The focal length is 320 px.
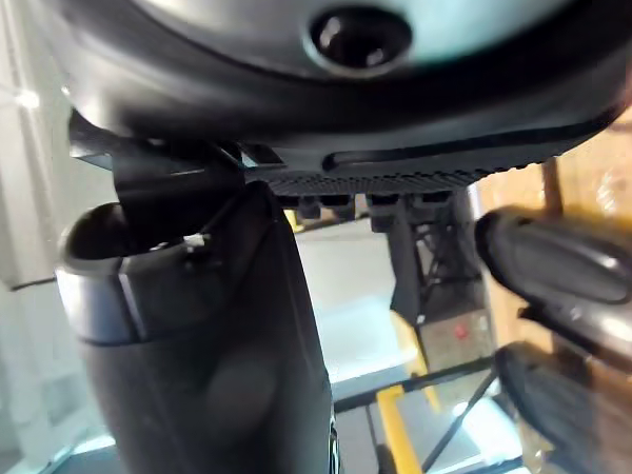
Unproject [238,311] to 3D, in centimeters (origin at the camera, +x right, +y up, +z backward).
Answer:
(-1.4, -1.3, -5.8)

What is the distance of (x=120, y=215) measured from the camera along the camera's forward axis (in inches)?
2.63

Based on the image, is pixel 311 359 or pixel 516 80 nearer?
pixel 516 80

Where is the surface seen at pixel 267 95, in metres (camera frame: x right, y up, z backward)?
(-0.007, 0.021, -0.048)

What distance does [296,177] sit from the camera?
76mm

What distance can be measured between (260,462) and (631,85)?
0.096m

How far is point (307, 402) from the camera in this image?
0.072m

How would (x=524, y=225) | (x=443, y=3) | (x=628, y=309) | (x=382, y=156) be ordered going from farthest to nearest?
1. (x=524, y=225)
2. (x=628, y=309)
3. (x=382, y=156)
4. (x=443, y=3)

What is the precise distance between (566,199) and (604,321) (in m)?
0.137

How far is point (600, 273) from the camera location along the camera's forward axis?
308 mm

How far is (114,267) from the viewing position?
0.049 metres

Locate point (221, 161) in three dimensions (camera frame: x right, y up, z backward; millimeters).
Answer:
(-18, 14, -61)

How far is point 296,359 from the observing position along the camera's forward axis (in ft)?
0.227

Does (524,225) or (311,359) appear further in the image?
(524,225)

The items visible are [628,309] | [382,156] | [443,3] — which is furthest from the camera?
[628,309]

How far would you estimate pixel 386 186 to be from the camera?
3.32 inches

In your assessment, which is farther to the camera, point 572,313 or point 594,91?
point 572,313

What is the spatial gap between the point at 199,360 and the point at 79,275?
23 mm

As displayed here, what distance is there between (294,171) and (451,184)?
0.043 m

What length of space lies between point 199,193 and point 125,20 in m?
0.027

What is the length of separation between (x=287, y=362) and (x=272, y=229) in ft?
0.093

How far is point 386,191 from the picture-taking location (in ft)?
0.297

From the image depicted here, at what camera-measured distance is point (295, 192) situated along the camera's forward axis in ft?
0.293
